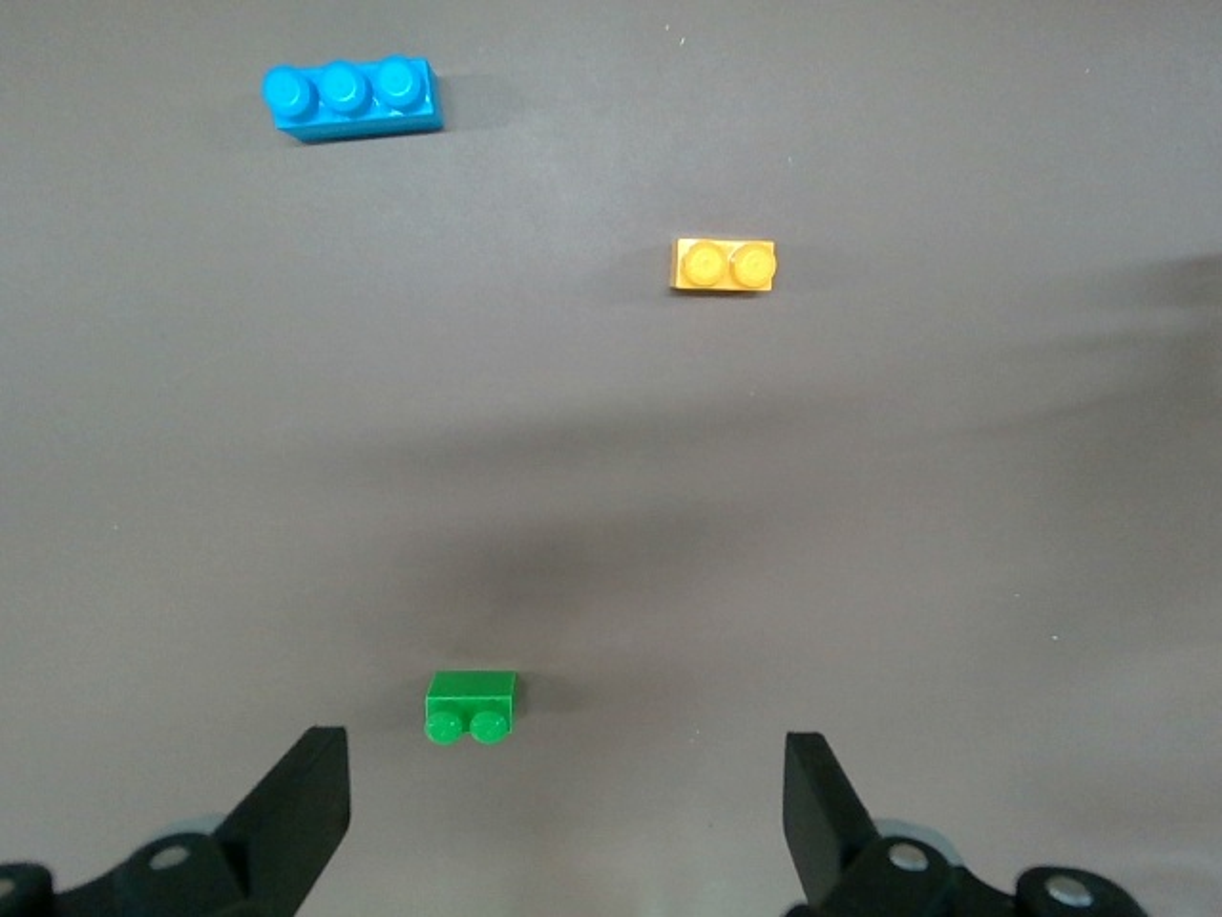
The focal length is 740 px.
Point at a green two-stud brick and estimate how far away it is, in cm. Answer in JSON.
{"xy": [464, 702], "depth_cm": 54.3}
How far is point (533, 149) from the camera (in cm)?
48.0
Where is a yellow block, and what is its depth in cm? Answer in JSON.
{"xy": [739, 266], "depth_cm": 46.0}
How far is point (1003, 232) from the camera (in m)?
0.52
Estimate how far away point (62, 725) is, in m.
0.56
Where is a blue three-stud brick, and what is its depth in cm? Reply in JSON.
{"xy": [340, 100], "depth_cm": 41.6}
